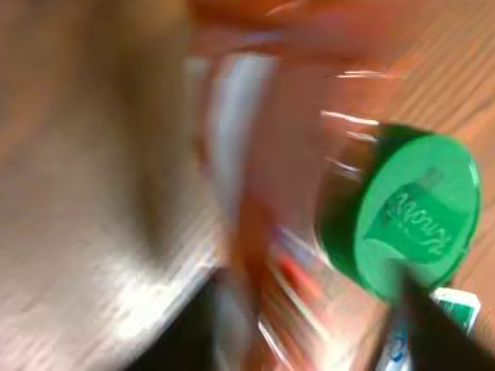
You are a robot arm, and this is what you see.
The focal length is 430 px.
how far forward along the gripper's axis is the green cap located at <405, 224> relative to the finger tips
Roughly 5.8 centimeters
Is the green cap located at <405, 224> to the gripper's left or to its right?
Right
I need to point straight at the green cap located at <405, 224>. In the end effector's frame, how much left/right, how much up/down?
Right 3.9 centimeters and down 2.0 centimeters
